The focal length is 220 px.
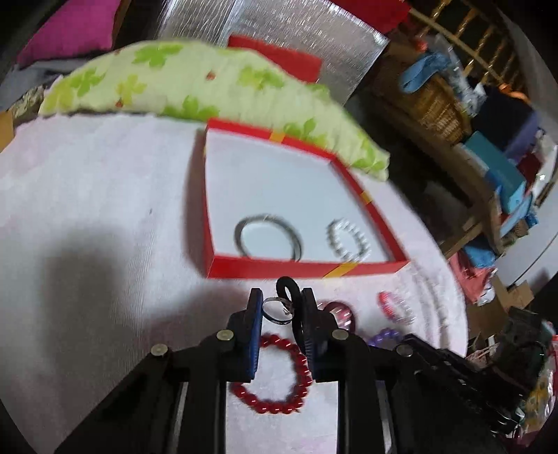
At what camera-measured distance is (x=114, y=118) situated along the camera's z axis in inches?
9.41

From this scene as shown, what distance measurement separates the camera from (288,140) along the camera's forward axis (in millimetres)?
364

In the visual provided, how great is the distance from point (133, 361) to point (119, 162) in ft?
0.70

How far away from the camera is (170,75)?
255 millimetres

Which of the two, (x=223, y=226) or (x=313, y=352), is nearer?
(x=313, y=352)

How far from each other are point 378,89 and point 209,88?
727 millimetres

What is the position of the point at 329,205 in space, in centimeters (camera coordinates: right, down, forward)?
(7.4, -5.0, 30.5)

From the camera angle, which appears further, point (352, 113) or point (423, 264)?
point (352, 113)

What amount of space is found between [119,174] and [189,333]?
182 mm

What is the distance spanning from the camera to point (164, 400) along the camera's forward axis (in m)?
0.05

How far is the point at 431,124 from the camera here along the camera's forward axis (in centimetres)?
56.1

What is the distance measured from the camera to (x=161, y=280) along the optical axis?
140 mm

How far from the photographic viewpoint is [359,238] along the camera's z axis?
0.909ft

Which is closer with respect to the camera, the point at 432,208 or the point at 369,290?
the point at 369,290

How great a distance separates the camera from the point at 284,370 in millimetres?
137

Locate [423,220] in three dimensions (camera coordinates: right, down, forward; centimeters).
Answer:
(64.5, -8.5, 79.6)

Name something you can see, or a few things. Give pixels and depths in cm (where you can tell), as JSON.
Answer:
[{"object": "red box", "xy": [307, 269], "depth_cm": 18.2}, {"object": "black band", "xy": [287, 286]}, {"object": "white pearl bracelet", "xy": [349, 241]}, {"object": "dark bangle", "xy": [269, 238]}, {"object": "silver ring", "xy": [276, 312]}]

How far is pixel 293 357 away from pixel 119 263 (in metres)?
0.15
